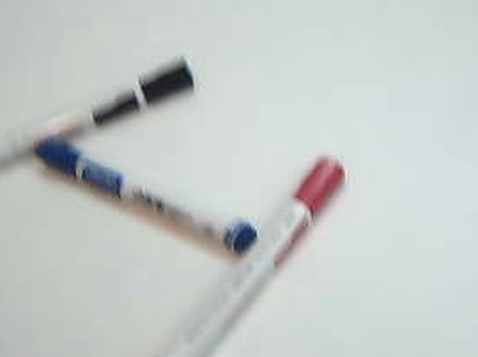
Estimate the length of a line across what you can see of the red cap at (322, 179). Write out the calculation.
Actual span ≈ 2.9 cm
Opposite edges: (304, 204), (337, 160)
Span in pixels = √((337 − 304)² + (204 − 160)²) = 55 px
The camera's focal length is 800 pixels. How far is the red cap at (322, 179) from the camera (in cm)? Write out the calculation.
Depth = focal length × actual span / span in pixels = 800 × 2.9 / 55 = 42.2 cm
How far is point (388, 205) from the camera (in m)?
0.407
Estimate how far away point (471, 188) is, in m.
0.403
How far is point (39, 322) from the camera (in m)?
0.403
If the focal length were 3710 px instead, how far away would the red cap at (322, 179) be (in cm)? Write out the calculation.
Depth = focal length × actual span / span in pixels = 3710 × 2.9 / 55 = 195.6 cm
